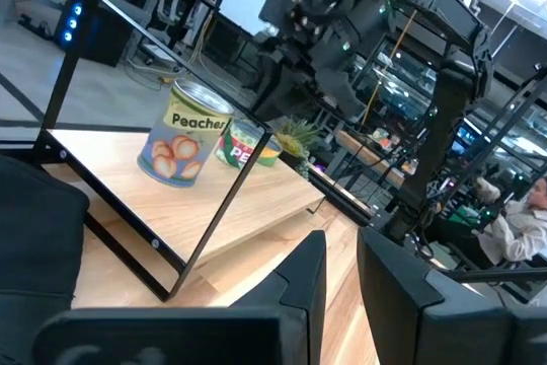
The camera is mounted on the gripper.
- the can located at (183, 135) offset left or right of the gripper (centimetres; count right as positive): -13.8
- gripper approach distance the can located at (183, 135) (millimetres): 229
